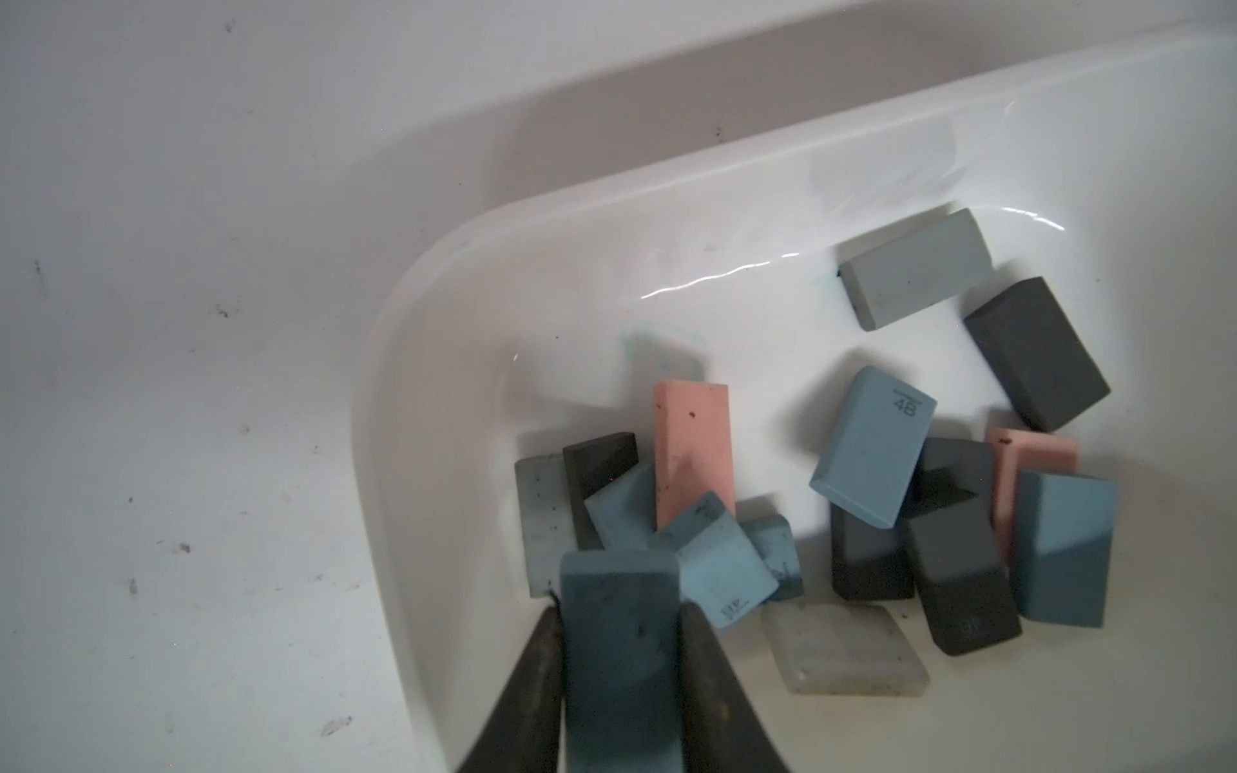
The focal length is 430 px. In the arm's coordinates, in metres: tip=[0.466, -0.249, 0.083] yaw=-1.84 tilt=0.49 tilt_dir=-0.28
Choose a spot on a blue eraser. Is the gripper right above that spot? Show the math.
Blue eraser: at (619, 670)
Spot straight below the gripper: (616, 623)
Gap right in the image: about 0.000 m
Gap up in the image: about -0.001 m
Image right, in the arm's axes = (cos(yaw), sin(yaw)) = (cos(-1.84), sin(-1.84)) = (-0.266, -0.964)
Image up, in the arm's axes = (-sin(yaw), cos(yaw)) = (0.964, -0.266)
Move = gap right * image right + gap up * image up = 0.000 * (-0.266, -0.964) + (-0.001) * (0.964, -0.266) = (-0.001, 0.000) m
Goal = tip + move = (0.466, -0.249) + (-0.001, 0.000) = (0.465, -0.249) m
Length of the move = sqrt((-0.001)^2 + 0.000^2) = 0.001 m
Lined up (within 0.02 m)? 0.001 < 0.02, so yes
